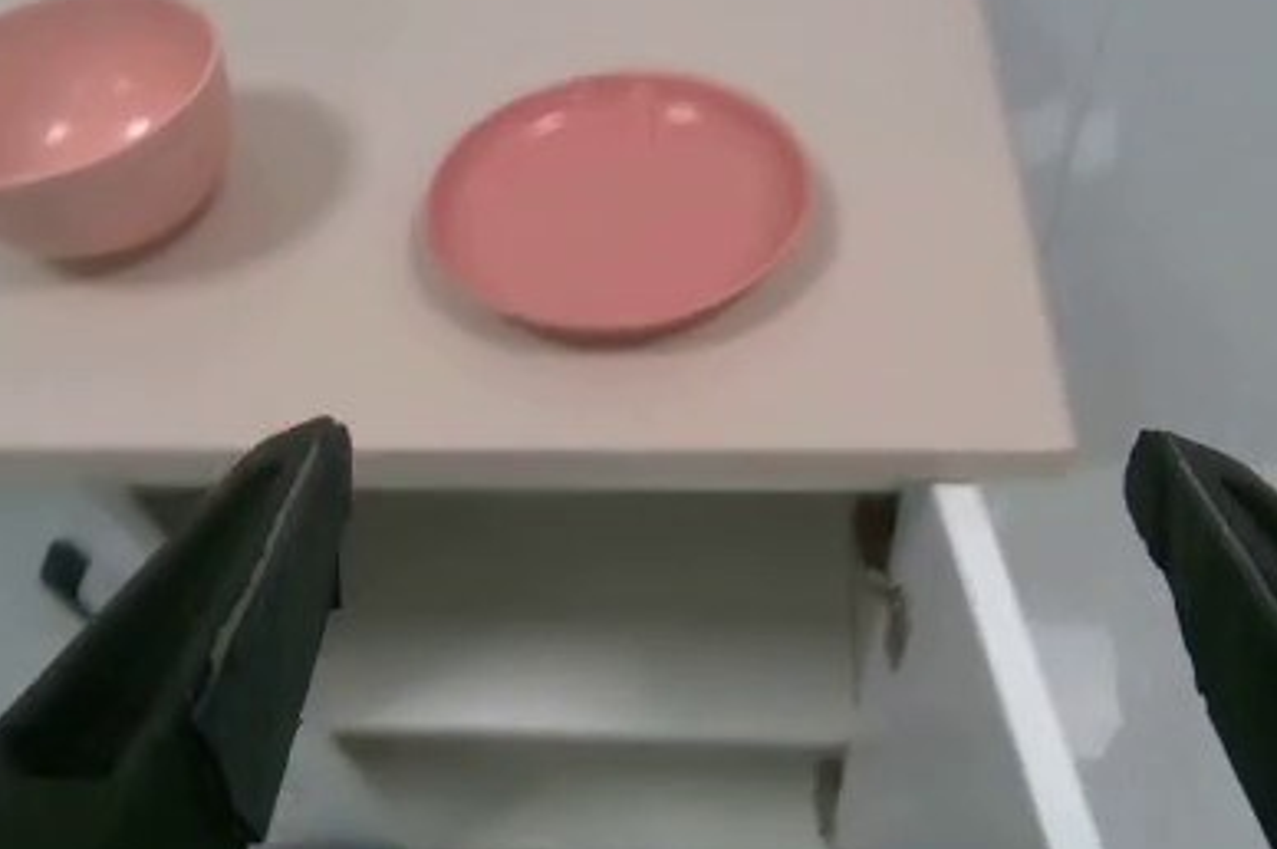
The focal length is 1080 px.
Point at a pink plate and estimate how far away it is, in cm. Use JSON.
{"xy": [623, 189], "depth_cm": 52.2}
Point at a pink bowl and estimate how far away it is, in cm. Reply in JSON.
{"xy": [60, 113], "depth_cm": 52.7}
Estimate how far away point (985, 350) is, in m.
0.45
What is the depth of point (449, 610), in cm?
81.7
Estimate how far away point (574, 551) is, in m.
0.83
